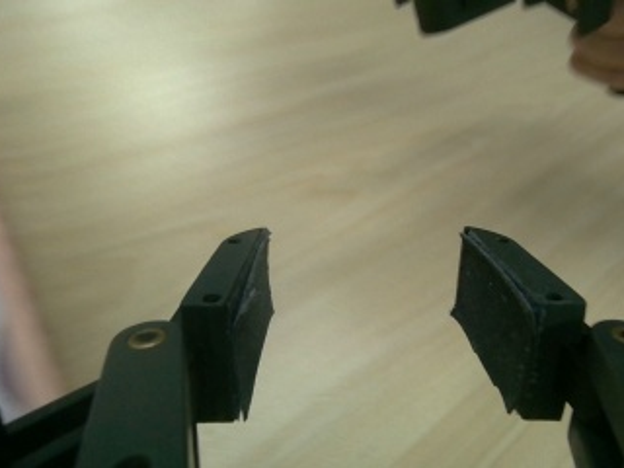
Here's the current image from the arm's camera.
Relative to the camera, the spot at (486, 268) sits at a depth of 8.6 cm.
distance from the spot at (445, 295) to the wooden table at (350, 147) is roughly 12.2 cm
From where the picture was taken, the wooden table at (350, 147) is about 29.4 cm away.
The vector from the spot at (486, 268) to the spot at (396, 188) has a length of 19.6 cm.
